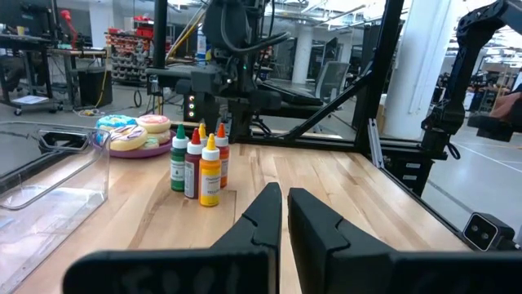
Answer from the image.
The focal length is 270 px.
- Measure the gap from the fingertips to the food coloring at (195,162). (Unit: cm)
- about 34.5 centimeters
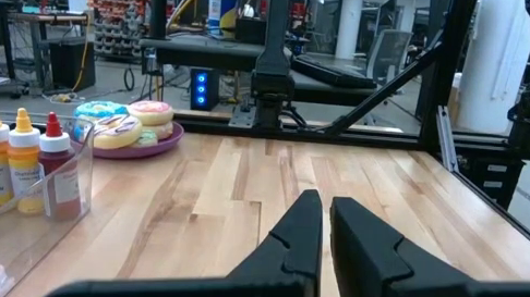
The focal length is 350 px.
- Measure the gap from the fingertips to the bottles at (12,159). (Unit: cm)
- about 42.1 centimeters
